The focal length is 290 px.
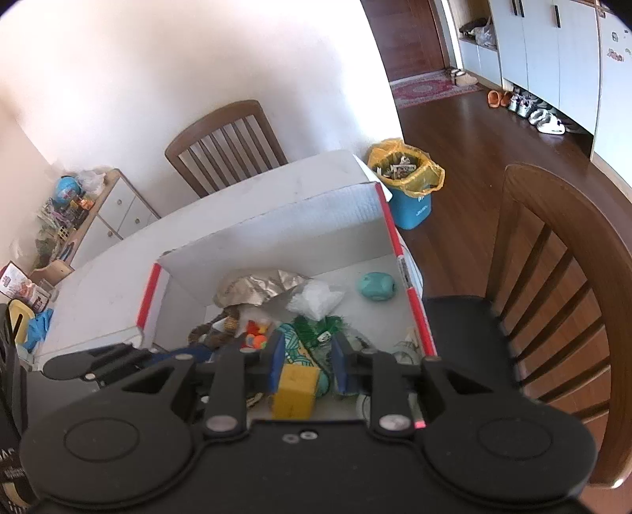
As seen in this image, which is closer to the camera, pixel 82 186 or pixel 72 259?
pixel 72 259

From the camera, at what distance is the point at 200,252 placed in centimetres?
32.9

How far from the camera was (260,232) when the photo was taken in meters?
0.311

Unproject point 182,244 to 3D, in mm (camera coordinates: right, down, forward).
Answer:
(-252, -51, 542)

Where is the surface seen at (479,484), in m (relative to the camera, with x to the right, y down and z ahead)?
(0.030, 0.037, 0.034)

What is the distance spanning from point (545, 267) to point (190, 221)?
1.209 m

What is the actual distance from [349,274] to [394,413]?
288mm

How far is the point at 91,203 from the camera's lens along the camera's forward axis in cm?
103.6

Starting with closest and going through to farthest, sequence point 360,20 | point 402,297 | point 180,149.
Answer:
point 402,297 < point 360,20 < point 180,149

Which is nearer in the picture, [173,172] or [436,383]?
[436,383]

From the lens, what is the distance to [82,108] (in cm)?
87.7

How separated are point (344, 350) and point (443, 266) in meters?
1.146

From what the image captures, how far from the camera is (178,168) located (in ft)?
3.649

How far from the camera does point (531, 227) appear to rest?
0.986 m

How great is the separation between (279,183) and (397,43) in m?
2.590

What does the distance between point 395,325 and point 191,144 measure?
112.8 cm

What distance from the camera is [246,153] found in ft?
3.801

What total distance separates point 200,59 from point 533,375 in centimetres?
139.6

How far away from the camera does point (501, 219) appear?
16.00 inches

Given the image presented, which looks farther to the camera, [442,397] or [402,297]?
[402,297]

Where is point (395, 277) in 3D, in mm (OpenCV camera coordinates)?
(96, 8, 319)

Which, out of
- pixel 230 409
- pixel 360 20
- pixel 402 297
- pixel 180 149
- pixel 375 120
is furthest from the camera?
pixel 375 120

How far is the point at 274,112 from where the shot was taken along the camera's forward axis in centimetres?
109.9
